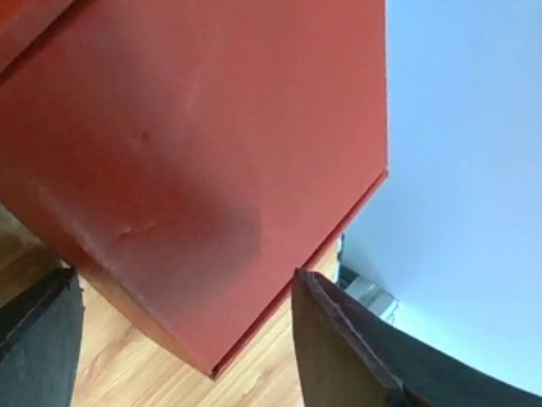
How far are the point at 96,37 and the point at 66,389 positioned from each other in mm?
74

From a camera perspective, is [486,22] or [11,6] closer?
[11,6]

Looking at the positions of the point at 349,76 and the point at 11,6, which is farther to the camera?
the point at 349,76

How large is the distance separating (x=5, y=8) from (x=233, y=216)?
0.07m

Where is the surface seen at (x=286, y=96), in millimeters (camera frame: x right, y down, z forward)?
(3, -21, 132)

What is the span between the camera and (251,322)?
16.3cm

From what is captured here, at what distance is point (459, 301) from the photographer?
383 millimetres

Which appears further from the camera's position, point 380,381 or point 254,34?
point 254,34

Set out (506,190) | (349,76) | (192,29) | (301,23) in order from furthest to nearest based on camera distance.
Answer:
(506,190), (349,76), (301,23), (192,29)

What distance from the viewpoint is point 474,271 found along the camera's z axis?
355 millimetres

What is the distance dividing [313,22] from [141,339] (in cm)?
10.7

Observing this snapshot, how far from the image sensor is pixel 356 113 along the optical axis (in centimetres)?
15.8

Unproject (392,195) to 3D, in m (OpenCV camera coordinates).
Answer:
(0.063, -0.004, 0.355)

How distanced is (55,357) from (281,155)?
0.06m

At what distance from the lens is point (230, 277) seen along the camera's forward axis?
5.73 inches

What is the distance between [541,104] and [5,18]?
220 mm

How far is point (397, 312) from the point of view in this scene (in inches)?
17.12

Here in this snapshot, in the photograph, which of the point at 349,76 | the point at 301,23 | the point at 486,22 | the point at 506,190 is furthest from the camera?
the point at 506,190

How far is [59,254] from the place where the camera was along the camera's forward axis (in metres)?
0.13

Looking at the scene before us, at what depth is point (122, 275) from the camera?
11.7cm

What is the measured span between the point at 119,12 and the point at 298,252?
3.53 inches

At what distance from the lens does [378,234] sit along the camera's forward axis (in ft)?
1.27

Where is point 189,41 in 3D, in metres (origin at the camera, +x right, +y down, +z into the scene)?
(-0.013, -0.026, 0.104)
